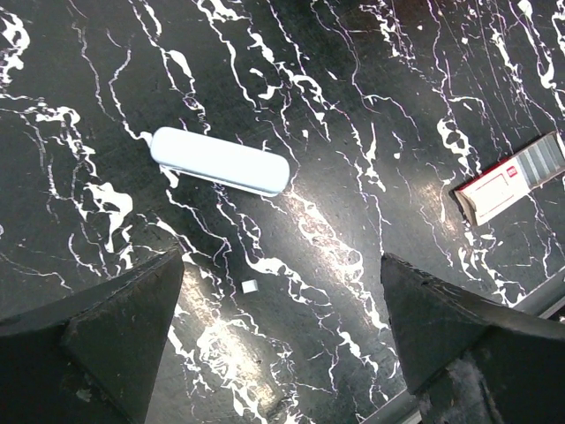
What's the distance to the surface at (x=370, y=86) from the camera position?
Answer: ~12.6 in
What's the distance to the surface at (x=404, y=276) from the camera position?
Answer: ~4.8 in
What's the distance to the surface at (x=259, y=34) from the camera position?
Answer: ~11.8 in
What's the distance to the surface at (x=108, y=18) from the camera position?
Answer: ~11.0 in
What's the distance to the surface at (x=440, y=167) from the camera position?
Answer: ~13.1 in
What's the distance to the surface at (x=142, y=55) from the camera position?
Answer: ~11.2 in
